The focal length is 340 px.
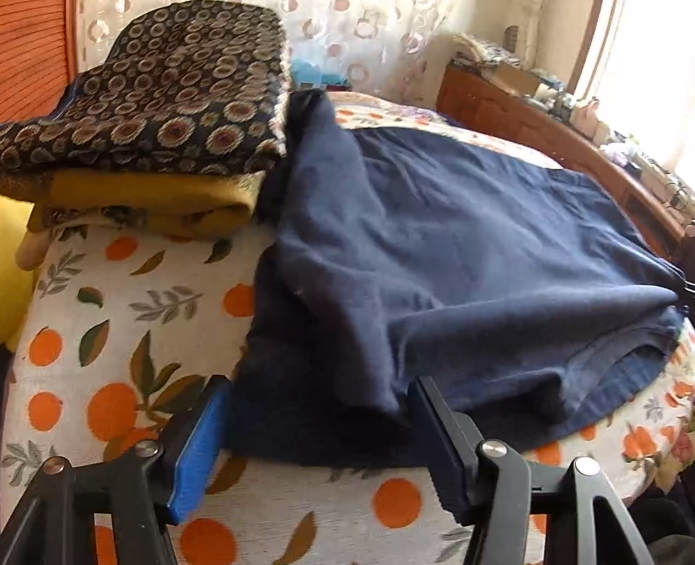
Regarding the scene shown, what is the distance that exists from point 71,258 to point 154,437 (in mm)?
124

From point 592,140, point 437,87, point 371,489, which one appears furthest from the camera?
point 437,87

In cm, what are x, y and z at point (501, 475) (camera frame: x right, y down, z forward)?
(3.7, 4.4, 6.3)

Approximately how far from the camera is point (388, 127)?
33.7 centimetres

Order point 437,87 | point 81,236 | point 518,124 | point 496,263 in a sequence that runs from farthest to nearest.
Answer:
point 437,87, point 518,124, point 496,263, point 81,236

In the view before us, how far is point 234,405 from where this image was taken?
122 mm

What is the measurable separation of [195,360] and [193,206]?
0.078 meters

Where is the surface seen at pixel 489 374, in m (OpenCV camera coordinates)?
(0.073, 0.046, 0.159)

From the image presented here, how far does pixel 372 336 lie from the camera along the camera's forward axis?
0.134 m

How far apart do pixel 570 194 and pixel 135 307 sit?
0.515 m

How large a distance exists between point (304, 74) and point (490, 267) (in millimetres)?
1976

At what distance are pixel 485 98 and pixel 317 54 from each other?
3.417ft

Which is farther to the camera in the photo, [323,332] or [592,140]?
[592,140]

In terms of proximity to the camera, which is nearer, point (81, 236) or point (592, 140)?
point (81, 236)

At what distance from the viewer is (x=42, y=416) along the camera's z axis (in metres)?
0.092

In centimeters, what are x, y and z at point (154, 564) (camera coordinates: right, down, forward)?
(-3.3, 4.9, 3.6)

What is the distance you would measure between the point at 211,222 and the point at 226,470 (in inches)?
4.88

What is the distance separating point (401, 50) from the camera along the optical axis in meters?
1.788

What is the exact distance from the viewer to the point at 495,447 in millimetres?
74

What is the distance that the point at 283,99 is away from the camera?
185 mm

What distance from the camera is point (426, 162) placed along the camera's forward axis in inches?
12.04

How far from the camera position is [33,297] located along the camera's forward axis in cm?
12.9

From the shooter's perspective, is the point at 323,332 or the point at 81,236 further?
the point at 81,236
